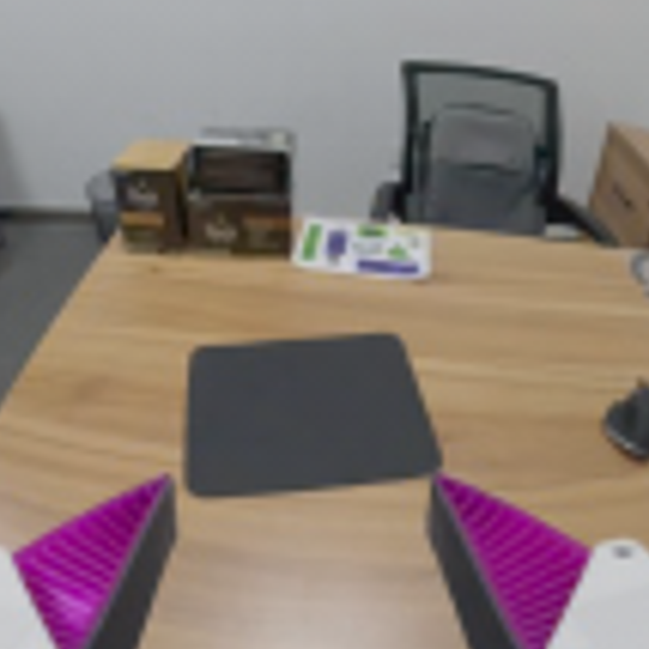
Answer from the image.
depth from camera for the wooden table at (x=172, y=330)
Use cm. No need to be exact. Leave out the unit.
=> 65
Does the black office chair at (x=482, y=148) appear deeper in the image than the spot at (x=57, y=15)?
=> No.
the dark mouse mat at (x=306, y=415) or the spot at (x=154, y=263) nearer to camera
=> dark mouse mat at (x=306, y=415)
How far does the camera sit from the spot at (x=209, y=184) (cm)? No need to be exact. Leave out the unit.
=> 71
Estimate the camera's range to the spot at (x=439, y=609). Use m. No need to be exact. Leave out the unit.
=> 0.40
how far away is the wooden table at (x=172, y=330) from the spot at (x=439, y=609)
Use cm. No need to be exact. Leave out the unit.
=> 45
